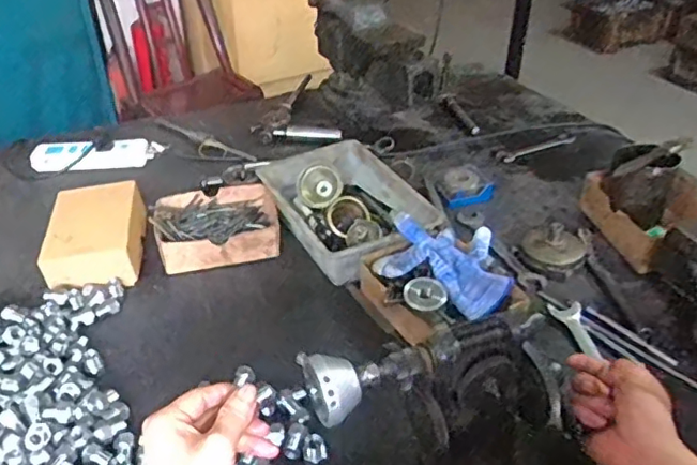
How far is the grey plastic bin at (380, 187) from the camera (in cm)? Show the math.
Endpoints: (281, 158), (356, 280)
True size ≈ 20.4 cm
Apparent size = √((356 - 281)² + (280 - 158)²) = 143 px
Focal length ≈ 610 px
Distance = focal length × true size / apparent size = 610 × 20.4 / 143 = 87.0 cm
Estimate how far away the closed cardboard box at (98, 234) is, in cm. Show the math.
Endpoints: (44, 235), (144, 234)
True size ≈ 14.0 cm
Apparent size = √((144 - 44)² + (235 - 234)²) = 100 px
Distance = focal length × true size / apparent size = 610 × 14.0 / 100 = 85.4 cm
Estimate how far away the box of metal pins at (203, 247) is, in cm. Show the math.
Endpoints: (155, 238), (278, 217)
True size ≈ 18.0 cm
Apparent size = √((278 - 155)² + (238 - 217)²) = 125 px
Distance = focal length × true size / apparent size = 610 × 18.0 / 125 = 87.8 cm
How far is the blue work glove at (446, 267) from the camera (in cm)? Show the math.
Endpoints: (393, 223), (513, 283)
True size ≈ 16.0 cm
Apparent size = √((513 - 393)² + (283 - 223)²) = 134 px
Distance = focal length × true size / apparent size = 610 × 16.0 / 134 = 72.8 cm
